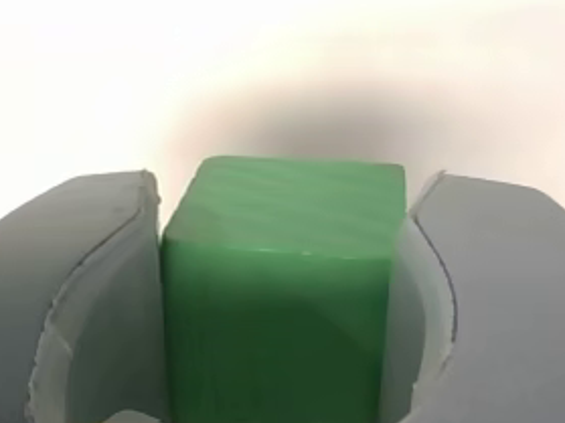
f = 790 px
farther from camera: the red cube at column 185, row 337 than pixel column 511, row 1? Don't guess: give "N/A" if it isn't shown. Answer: N/A
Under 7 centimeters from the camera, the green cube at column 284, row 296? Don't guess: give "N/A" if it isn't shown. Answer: No
